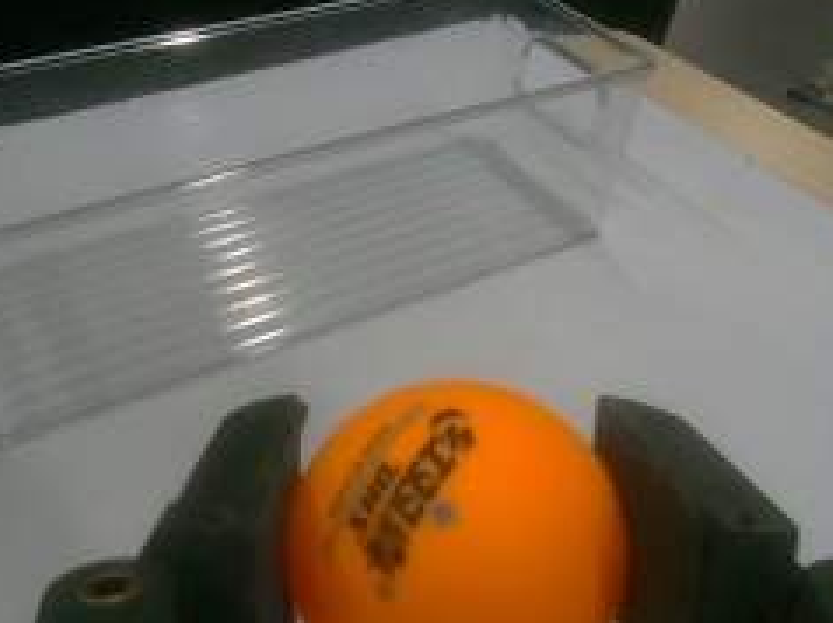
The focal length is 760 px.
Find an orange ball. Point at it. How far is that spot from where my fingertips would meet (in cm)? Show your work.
Where the fingertips would meet: pixel (440, 450), depth ≈ 11.2 cm
Orange ball: pixel (456, 519), depth ≈ 7.4 cm
Forward = object depth − fingertip depth = 7.4 − 11.2 = -3.8 cm
Right of the fingertips ≈ -0.1 cm
Down from the fingertips ≈ 0.5 cm
Straight-line distance = √(forward² + right² + down²) = √((-3.8)² + (-0.1)² + 0.5²) = 3.8 cm
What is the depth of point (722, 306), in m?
0.296
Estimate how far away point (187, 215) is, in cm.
21.7
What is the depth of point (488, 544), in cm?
7.3
